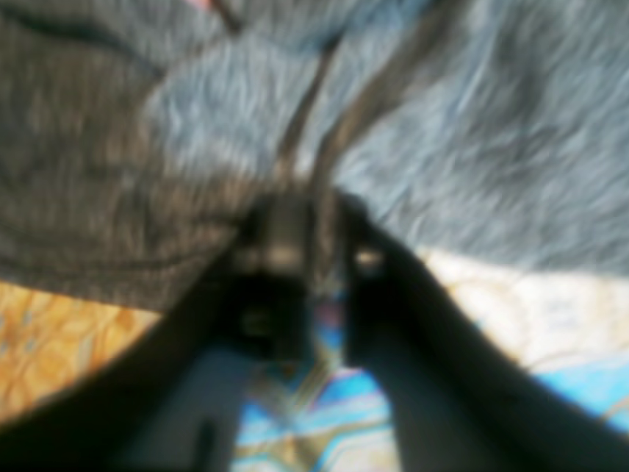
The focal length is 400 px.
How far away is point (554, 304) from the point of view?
0.399ft

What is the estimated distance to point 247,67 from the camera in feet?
0.372

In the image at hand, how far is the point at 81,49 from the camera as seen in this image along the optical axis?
116 millimetres

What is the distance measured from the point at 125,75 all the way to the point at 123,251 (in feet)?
0.167

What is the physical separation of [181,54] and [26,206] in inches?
2.50

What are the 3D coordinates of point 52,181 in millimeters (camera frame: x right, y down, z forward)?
(-77, -16, 118)

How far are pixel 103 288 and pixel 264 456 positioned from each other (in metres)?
0.071

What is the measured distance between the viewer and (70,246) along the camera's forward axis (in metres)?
0.118

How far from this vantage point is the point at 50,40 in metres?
0.116

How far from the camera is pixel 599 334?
0.124m

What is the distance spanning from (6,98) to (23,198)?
0.095 ft

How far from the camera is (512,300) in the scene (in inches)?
4.72

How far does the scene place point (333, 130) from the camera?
0.111m

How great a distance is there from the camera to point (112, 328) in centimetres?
12.2

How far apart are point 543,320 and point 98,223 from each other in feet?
0.451

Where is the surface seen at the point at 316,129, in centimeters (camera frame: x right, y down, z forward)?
(0.1, -2.9, 11.1)

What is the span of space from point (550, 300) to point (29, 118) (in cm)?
16.4

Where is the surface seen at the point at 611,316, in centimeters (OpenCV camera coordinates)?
(9.2, 2.5, 12.3)
